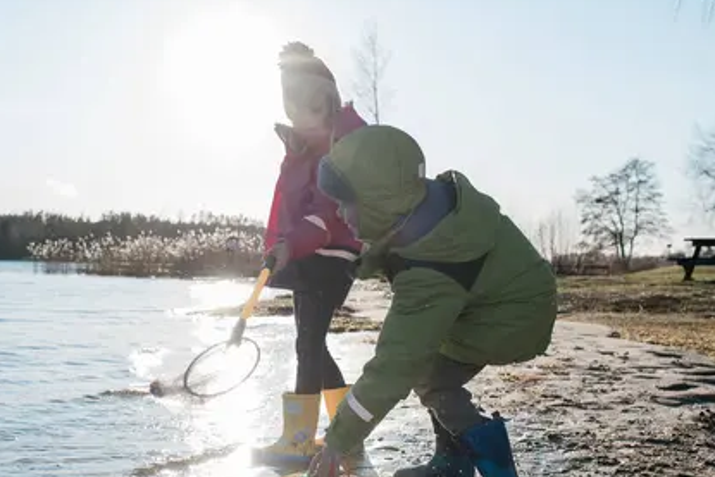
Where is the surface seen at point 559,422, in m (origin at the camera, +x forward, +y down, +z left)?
(4.80, 1.06, -1.16)

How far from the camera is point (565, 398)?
560 cm

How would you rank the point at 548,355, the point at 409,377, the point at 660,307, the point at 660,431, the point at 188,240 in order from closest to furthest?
the point at 409,377 < the point at 660,431 < the point at 548,355 < the point at 660,307 < the point at 188,240

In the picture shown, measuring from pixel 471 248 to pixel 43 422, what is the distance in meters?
3.12

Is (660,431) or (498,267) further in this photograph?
(660,431)

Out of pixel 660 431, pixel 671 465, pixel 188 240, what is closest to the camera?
pixel 671 465

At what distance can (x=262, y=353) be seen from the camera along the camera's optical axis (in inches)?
330

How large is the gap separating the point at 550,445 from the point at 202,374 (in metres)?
3.16

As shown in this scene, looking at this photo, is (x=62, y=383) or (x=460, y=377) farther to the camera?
(x=62, y=383)

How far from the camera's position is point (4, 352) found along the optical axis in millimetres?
8642

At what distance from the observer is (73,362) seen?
25.8 ft

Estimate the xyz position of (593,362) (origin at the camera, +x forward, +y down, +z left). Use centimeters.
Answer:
(757, 112, -212)

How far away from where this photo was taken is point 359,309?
1603 cm

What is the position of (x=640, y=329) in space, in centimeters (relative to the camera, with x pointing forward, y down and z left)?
(1169, 127, -390)

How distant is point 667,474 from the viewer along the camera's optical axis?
3.64 metres

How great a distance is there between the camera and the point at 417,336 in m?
2.89

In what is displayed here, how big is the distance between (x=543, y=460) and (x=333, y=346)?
524cm

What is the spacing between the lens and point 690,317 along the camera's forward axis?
47.3ft

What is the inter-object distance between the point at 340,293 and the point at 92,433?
165 centimetres

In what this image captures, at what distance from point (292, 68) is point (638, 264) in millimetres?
51595

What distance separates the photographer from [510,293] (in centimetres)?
315

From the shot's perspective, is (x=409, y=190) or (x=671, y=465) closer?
(x=409, y=190)

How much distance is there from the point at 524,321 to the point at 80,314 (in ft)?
41.9
